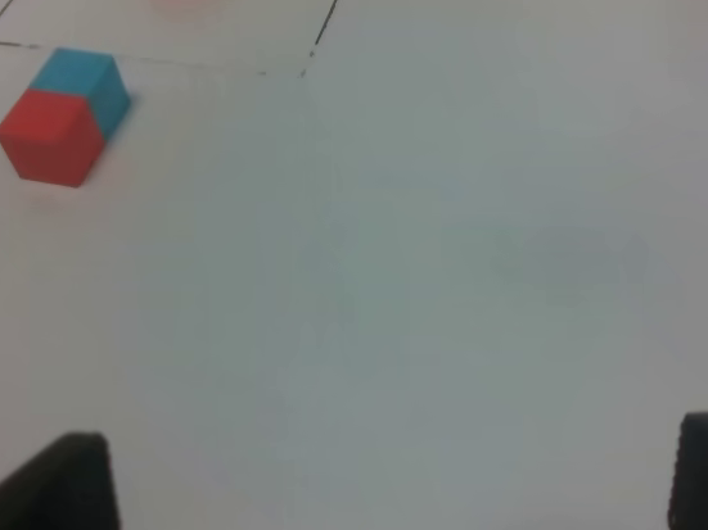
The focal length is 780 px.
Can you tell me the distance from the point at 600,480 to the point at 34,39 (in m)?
0.50

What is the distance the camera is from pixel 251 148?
0.51m

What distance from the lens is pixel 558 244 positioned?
1.472 feet

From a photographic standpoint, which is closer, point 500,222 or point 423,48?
point 500,222

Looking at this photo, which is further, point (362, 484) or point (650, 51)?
point (650, 51)

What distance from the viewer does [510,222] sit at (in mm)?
460

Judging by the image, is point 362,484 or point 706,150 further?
point 706,150

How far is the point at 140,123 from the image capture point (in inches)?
20.70

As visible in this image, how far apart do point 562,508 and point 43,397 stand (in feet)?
0.84

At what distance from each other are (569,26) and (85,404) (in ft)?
1.40

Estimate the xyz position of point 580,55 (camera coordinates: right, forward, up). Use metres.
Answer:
(0.161, 0.558, 0.149)

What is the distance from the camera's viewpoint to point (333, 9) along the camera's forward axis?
604 mm

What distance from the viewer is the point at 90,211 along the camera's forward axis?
476 millimetres

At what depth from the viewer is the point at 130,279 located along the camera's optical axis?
0.44 m

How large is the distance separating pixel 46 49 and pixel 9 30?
0.04 m

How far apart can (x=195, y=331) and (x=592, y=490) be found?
21.2 centimetres

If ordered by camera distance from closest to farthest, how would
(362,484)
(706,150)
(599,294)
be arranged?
(362,484)
(599,294)
(706,150)

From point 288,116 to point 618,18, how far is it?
261mm

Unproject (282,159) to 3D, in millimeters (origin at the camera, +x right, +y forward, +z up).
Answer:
(-46, 500, 67)

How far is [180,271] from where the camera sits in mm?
444

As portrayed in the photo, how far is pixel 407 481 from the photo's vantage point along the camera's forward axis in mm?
362

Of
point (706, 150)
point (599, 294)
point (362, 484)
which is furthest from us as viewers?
point (706, 150)

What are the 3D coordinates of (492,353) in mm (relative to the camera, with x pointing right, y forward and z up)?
(72, 404, -46)
